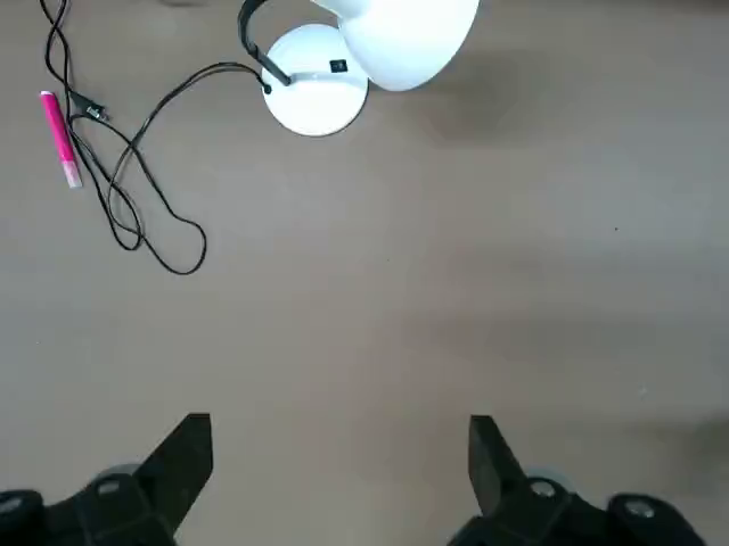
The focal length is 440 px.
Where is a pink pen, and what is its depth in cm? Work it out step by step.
Location: (49, 99)
Endpoints: (46, 91), (77, 186)
Size in pixels = √((77 − 46)² + (186 − 91)²) = 100 px
Physical size ≈ 13.1 cm
Depth = focal length × physical size / size in pixels = 440 × 13.1 / 100 = 57.6 cm
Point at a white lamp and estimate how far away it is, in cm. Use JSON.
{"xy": [388, 42], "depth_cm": 30.0}
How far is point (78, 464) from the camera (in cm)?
67.4
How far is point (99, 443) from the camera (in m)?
0.667
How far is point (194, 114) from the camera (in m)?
0.596
